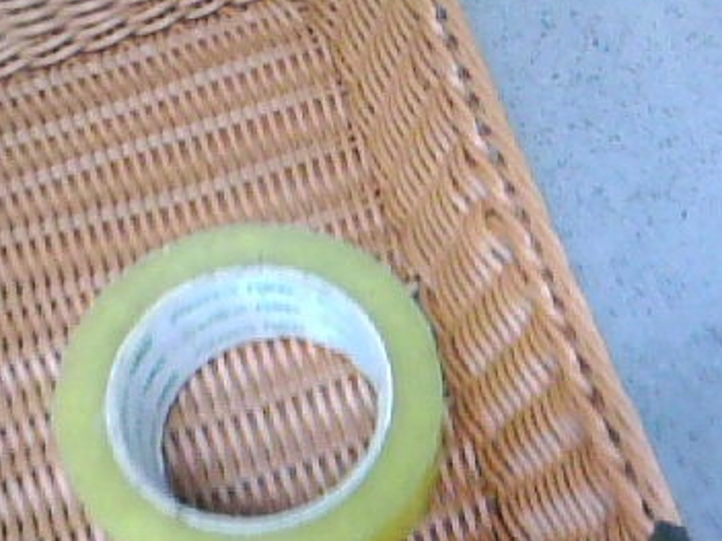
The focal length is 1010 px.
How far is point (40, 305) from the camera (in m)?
0.354
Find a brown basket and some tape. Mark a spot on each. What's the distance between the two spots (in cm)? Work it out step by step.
Brown basket: pixel (1, 134), depth ≈ 37.7 cm
Tape: pixel (233, 286), depth ≈ 30.5 cm
Offset across the image ≈ 12.0 cm
Depth offset = 37.7 - 30.5 = 7.2 cm
Total distance = sqrt(offset across the image^2 + depth offset^2) = sqrt(12.0^2 + 7.2^2) = 14.0 cm
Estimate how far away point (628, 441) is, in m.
0.280
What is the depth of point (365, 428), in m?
0.339
